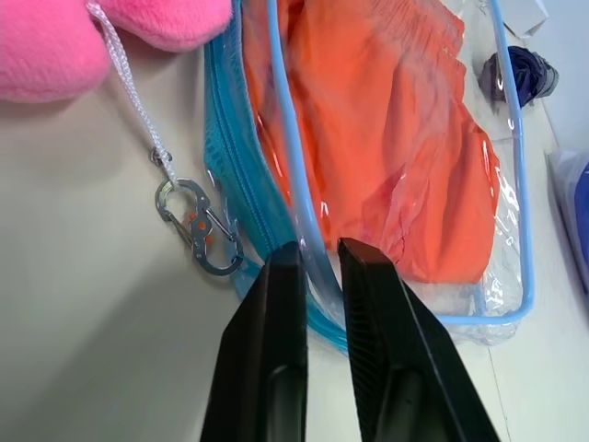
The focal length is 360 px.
**Give me the direct distance from the metal clip seen at <201, 234> to pixel <461, 253>. Report lengths in cm. A rough figure will do. Number only.**
12

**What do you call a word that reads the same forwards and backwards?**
A word that reads the same in both directions is called a palindrome.

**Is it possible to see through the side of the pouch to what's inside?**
Yes, the pouch has a clear side that shows its contents.

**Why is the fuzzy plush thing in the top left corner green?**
It's actually pink, not green.

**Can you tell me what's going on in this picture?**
A dark two-fingered gripper is over the edge of a clear blue-trimmed pouch with orange fabric inside, next to a fuzzy pink item with a metal clip on a cord, all on a pale surface.

